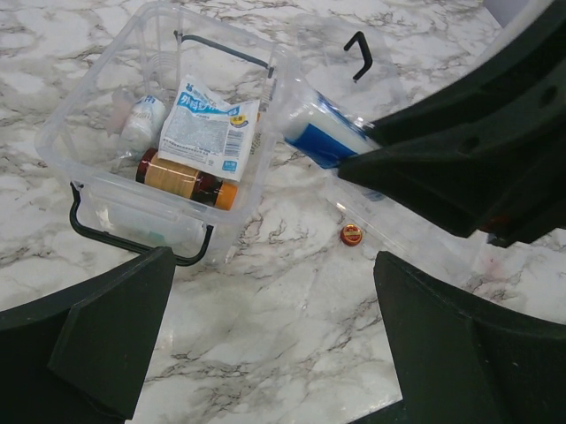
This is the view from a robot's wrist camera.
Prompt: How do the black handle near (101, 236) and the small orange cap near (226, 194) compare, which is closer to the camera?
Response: black handle

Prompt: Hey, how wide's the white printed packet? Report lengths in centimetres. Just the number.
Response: 8.7

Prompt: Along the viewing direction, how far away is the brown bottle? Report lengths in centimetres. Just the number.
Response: 34.6

